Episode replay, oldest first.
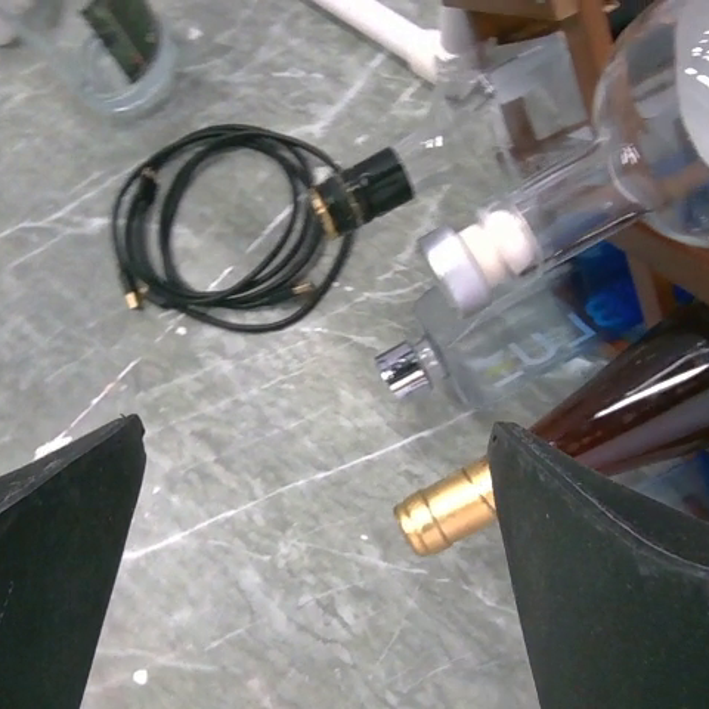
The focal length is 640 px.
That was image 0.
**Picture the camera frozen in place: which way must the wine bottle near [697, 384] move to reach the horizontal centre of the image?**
Left

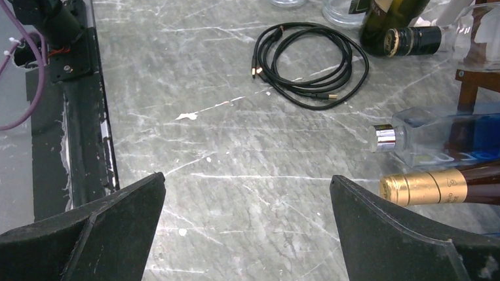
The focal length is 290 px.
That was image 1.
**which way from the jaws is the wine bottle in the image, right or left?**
Right

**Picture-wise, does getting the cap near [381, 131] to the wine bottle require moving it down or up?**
Up

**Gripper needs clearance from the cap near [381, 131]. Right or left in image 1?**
Left

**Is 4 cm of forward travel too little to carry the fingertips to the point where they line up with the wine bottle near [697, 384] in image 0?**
Yes

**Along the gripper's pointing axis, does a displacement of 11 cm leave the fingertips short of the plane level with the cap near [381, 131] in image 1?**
Yes

